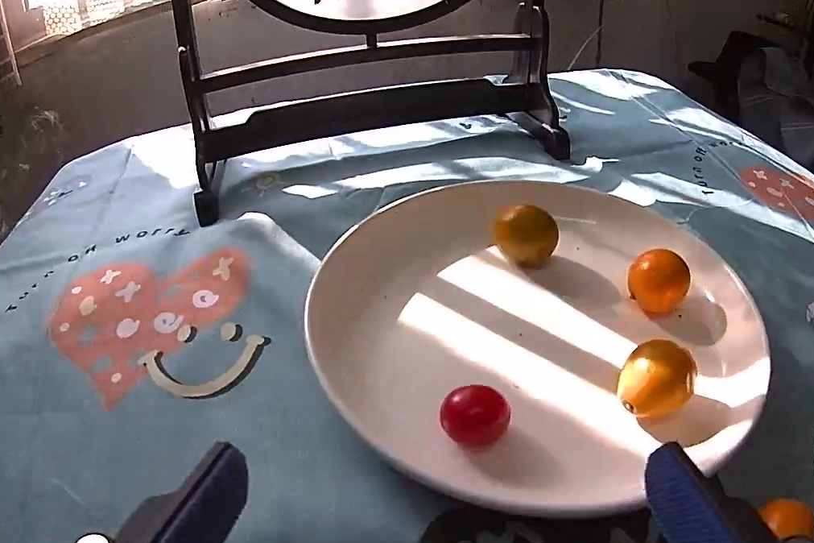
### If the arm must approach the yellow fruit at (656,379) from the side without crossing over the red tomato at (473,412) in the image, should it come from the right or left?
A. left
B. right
B

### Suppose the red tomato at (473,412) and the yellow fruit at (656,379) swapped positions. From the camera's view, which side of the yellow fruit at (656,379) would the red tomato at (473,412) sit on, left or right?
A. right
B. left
A

